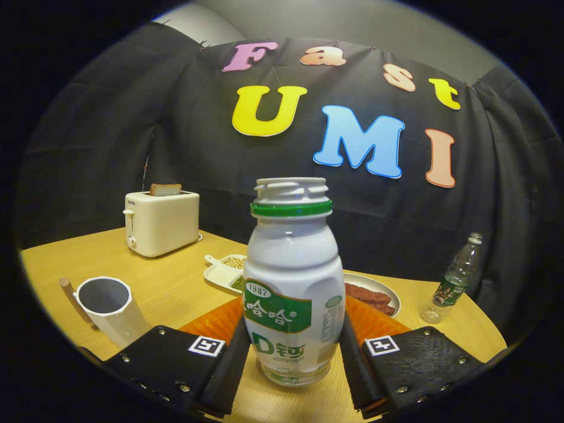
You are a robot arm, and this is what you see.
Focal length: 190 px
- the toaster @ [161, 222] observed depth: 0.454 m
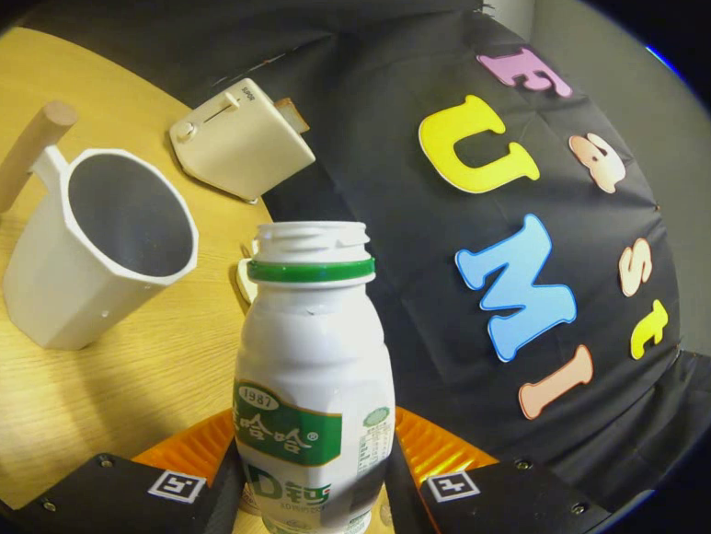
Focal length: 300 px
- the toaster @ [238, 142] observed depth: 0.429 m
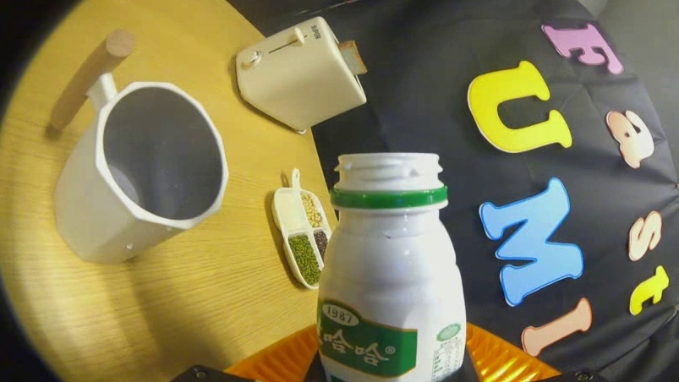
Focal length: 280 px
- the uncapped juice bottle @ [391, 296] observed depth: 0.078 m
